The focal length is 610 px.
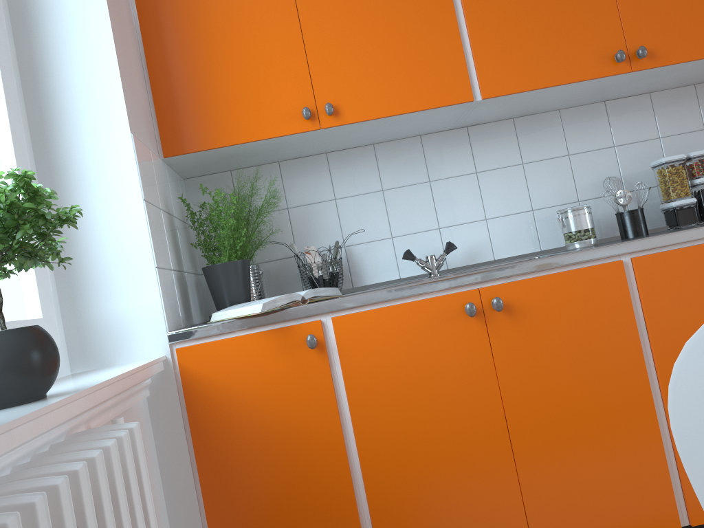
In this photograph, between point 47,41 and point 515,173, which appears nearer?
point 47,41

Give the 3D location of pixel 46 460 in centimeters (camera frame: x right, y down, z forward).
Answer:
(-42, 29, 88)

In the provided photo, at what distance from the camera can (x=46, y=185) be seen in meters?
1.64

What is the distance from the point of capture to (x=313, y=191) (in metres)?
2.34

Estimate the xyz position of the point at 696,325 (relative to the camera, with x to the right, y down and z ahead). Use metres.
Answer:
(1.00, 0.19, 1.69)

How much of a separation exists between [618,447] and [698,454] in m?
1.48

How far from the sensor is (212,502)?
5.28ft

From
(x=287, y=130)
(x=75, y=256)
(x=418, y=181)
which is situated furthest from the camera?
(x=418, y=181)

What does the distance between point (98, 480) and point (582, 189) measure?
208cm

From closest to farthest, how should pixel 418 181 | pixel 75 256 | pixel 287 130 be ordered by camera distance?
pixel 75 256 < pixel 287 130 < pixel 418 181

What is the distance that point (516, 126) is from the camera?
239cm

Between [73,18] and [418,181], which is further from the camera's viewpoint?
[418,181]

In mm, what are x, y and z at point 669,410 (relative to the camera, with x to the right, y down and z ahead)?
(197, 89, 357)

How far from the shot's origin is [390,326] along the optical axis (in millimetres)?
1654

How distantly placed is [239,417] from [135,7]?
1.37m

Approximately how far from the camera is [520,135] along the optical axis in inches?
94.0

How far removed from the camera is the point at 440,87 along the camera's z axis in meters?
2.02

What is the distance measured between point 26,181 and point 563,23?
177 centimetres

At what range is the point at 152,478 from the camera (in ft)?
5.04

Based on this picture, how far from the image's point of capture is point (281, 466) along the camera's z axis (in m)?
1.62

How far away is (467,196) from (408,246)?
11.9 inches

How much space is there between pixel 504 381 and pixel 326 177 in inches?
42.0

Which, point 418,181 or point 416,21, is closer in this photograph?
point 416,21
